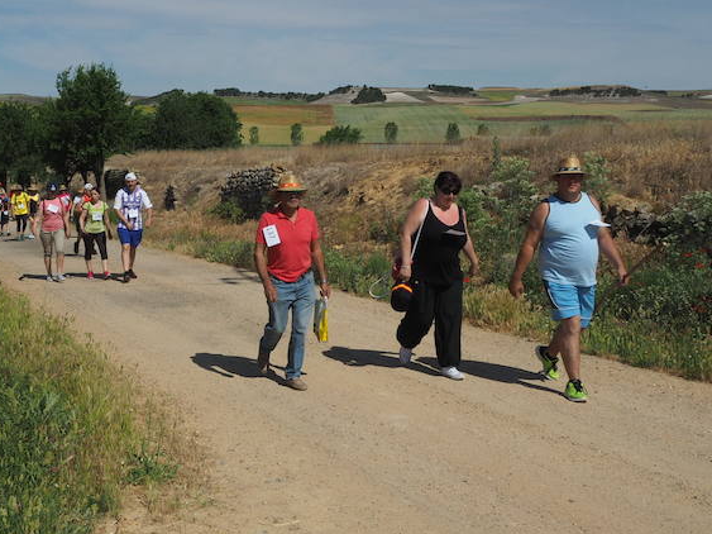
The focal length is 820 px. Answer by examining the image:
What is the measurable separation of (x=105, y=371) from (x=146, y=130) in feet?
154

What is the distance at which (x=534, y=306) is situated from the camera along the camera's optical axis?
10556 millimetres

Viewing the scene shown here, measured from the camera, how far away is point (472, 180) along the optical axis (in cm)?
1903

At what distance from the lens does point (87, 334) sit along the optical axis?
26.5 feet

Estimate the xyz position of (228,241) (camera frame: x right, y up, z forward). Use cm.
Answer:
(-295, 60, 1884)

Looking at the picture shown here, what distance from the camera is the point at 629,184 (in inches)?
593

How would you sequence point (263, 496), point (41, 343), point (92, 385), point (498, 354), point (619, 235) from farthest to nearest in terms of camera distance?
point (619, 235) > point (498, 354) > point (41, 343) > point (92, 385) > point (263, 496)

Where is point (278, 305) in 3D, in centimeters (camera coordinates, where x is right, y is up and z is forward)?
(-68, -34, 726)

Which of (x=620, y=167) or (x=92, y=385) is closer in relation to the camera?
(x=92, y=385)

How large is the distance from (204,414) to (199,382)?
3.05 ft

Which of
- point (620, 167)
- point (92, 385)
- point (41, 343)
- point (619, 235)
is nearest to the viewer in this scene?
point (92, 385)

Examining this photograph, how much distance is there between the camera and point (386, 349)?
28.7 ft

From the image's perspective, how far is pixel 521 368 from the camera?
808 cm

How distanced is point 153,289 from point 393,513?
8.72 meters

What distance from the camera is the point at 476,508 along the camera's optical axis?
4.87 metres

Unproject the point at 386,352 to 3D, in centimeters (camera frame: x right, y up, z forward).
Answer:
(31, -88, 864)

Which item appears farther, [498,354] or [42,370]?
[498,354]

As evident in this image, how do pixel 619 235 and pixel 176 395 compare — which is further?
pixel 619 235

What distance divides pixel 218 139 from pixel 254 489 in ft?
226

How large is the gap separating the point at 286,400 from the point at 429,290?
1695mm

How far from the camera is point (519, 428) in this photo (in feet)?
20.6

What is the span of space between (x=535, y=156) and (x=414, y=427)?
14.0 m

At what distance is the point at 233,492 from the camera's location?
503 centimetres
